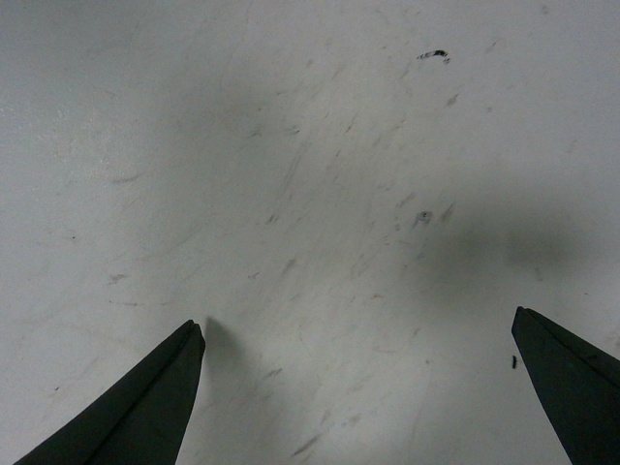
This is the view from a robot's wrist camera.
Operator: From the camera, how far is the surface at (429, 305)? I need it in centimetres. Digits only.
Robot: 11.8
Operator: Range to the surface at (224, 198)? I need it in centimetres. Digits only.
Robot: 10.7
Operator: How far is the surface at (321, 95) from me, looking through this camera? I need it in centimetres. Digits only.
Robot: 11.1
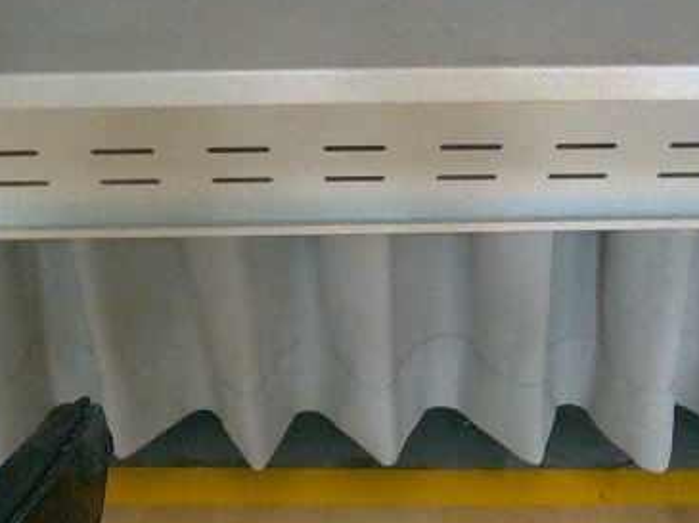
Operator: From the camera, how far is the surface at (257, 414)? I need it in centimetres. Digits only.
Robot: 75.4
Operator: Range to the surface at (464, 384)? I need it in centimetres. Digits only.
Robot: 78.9
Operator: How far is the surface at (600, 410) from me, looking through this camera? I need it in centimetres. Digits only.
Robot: 77.0
